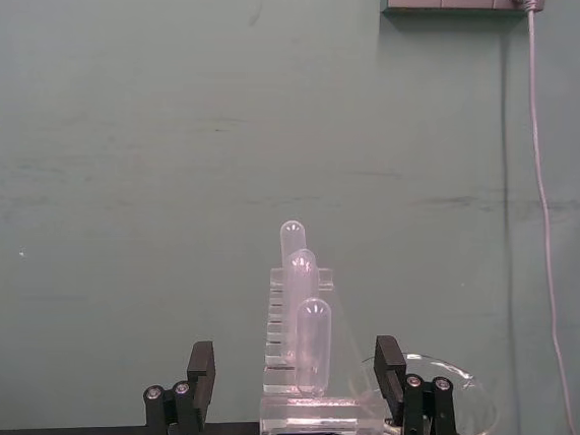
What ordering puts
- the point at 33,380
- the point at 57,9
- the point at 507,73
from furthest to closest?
1. the point at 33,380
2. the point at 507,73
3. the point at 57,9

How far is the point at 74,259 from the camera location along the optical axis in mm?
707

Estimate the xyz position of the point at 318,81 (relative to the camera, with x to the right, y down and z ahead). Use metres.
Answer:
(0.047, -0.226, 0.664)

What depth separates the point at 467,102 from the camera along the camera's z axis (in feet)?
2.265

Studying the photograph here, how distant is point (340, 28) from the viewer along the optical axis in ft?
2.134

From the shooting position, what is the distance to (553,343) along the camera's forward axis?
816mm

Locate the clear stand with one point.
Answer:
[319,408]

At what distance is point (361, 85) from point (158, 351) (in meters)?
0.617

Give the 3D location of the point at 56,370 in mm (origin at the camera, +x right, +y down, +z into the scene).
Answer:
(-453, 297, 758)

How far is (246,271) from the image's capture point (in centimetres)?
73.7

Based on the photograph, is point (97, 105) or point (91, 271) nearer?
point (97, 105)

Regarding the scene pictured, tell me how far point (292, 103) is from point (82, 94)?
1.128 feet

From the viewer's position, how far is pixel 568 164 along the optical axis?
28.46 inches

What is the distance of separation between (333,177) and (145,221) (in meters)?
0.339

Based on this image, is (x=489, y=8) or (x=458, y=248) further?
(x=458, y=248)

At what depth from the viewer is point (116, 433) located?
483 mm

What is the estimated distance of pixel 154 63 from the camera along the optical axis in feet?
2.088

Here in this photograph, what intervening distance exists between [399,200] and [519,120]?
0.250 m
